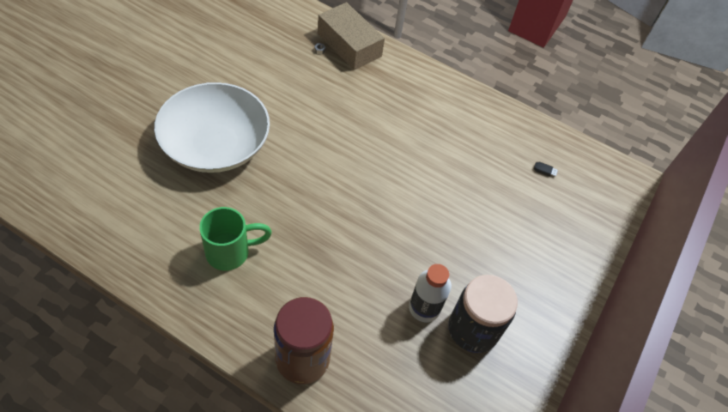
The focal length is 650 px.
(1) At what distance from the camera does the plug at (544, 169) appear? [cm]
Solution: 112.9 cm
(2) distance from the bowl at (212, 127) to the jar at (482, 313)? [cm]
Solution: 56.7 cm
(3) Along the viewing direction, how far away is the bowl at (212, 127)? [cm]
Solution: 112.1 cm
